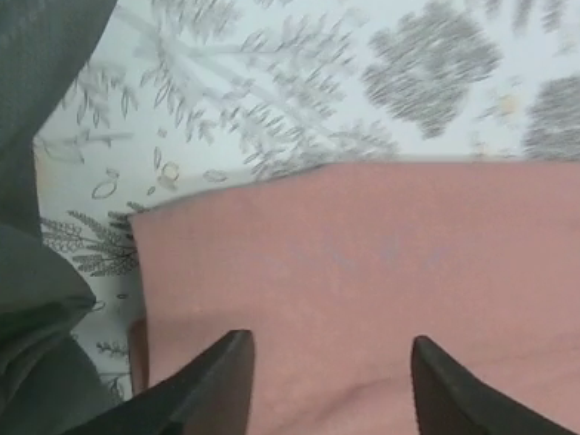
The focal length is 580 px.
How far the fingers are from the pink cloth at pixel (576, 284)?
Answer: around 210 millimeters
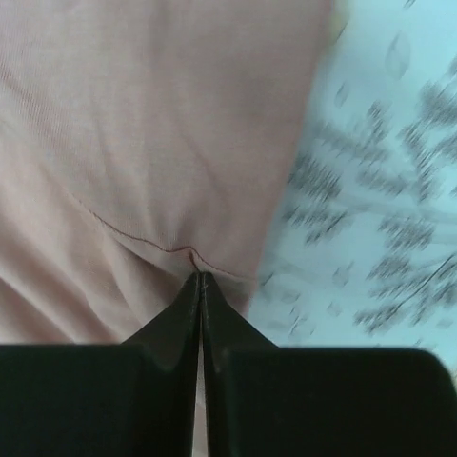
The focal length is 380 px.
How far the fingers are from the cloth at pixel (96, 149)?
Answer: around 63 millimeters
